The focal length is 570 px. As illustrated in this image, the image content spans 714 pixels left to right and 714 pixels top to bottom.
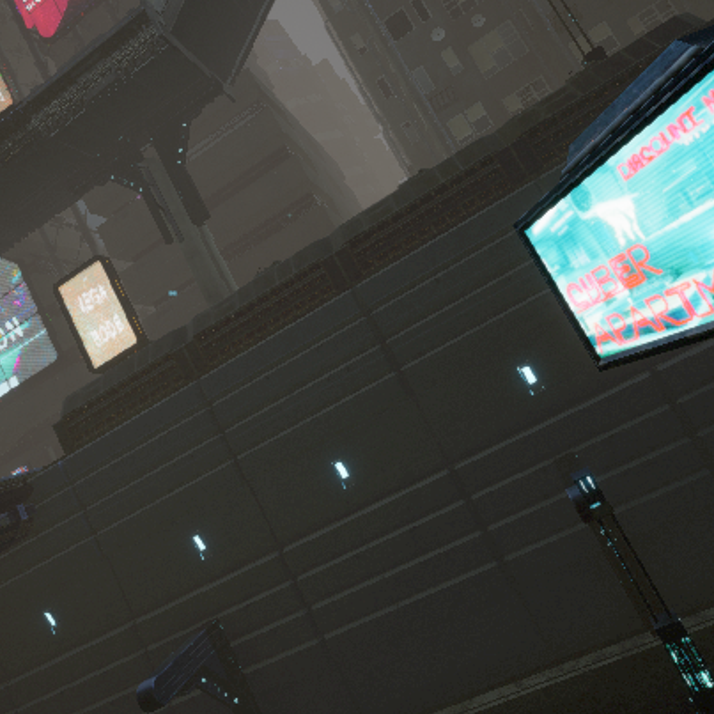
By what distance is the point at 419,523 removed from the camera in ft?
54.8

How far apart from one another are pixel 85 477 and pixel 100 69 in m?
14.5

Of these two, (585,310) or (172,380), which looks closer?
(585,310)

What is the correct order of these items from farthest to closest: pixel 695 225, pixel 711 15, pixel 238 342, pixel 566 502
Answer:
pixel 711 15 → pixel 238 342 → pixel 566 502 → pixel 695 225

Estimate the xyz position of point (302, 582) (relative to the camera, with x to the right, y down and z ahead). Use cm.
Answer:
(-170, 684, 1763)

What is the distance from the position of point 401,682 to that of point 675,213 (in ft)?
56.1

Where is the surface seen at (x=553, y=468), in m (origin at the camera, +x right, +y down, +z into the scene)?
(5.35, 3.01, 15.72)

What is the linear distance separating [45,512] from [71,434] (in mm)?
2812

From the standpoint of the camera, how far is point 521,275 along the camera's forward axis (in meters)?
15.7

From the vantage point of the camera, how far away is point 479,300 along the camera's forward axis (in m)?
16.1

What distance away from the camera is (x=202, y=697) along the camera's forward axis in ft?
61.0

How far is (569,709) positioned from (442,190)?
547 inches

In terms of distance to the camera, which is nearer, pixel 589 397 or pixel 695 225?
pixel 695 225

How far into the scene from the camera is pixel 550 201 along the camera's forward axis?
15.1 feet

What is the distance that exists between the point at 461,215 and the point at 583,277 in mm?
12350

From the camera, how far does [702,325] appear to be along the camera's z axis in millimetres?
3917

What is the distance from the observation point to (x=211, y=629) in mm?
17859

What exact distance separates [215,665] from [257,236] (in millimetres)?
20700

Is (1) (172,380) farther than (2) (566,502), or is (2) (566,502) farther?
(1) (172,380)

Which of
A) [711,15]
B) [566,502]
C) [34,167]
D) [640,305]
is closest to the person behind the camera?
[640,305]

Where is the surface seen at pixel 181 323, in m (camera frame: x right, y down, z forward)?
(-9.50, -1.87, 30.38)

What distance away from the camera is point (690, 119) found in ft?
11.0

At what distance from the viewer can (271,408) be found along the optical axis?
58.0 ft
